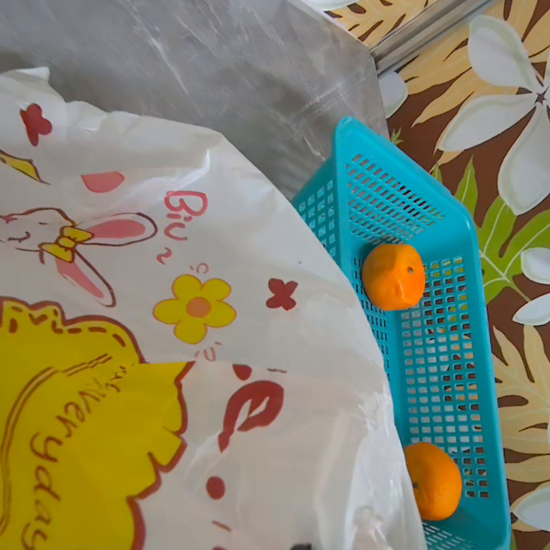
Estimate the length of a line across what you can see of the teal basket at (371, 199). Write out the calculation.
Physical size: about 39.4 cm
Opposite edges: (347, 118), (509, 540)
Size in the image = sqrt((509 - 347)^2 + (540 - 118)^2) = 452 px
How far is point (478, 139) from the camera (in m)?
0.61
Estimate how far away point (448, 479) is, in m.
0.43
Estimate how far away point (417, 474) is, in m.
0.44
